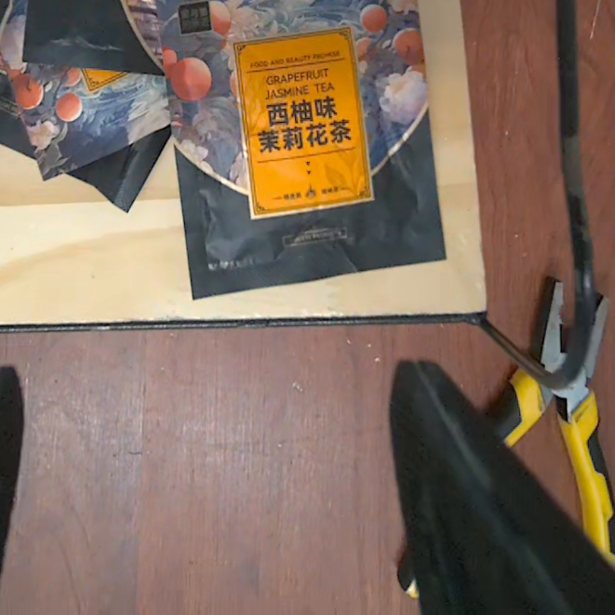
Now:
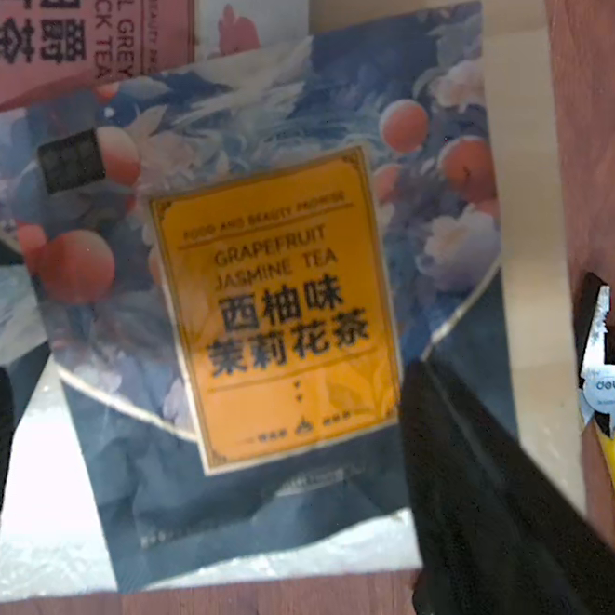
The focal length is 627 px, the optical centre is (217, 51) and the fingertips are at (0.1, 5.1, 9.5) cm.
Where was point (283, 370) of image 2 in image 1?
[300, 152]
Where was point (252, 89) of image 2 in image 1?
out of view
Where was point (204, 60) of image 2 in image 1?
out of view
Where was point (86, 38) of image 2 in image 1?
out of view
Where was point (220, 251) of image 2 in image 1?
[270, 76]
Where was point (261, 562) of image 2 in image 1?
[281, 297]
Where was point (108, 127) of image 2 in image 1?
[215, 0]
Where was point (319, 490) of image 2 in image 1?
[318, 245]
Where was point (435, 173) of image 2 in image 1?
[391, 48]
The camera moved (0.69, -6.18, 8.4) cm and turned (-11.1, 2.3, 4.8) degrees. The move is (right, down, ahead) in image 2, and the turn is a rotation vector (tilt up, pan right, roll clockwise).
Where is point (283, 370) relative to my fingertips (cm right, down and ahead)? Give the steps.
Same point in image 1: (300, 152)
Lens distortion: small
With the camera's turn undone = (300, 152) rotated by (11.1, -2.3, -4.8) degrees = (277, 23)
Parallax in y = 23 - 370 = -347 px
Pixels from centre = 23 - 51 = -28 px
Depth = (focal length * move down - pixels from centre * move ahead) / parallax = (627 * (-6.18) - (-28) * 8.4) / (-347) = (-3874.86 - (-235.2)) / (-347) = -3639.66 / (-347) = 10.5 cm
Right of the camera ~ 1.1 cm
Down from the camera ~ 5.0 cm
Offset = (right, down, depth) - fingertips = (1.1, 5.0, 10.5) - (0.1, 5.1, 9.5) = (1.0, -0.1, 1.0) cm
Would the fingertips close on that exact spot? maybe
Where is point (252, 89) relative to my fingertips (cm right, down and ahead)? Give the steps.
Same point in image 1: out of view, so can't triangulate
Depth by eye ~ 10.1 cm
Right of the camera = (x - centre x) * depth / focal length = (252 - 217) * 10.1 / 627 = 0.6 cm
Down from the camera = (y - centre y) * depth / focal length = (89 - 51) * 10.1 / 627 = 0.6 cm
Offset = (right, down, depth) - fingertips = (0.6, 0.6, 10.1) - (0.1, 5.1, 9.5) = (0.5, -4.5, 0.6) cm
Would the fingertips close on that exact spot? no
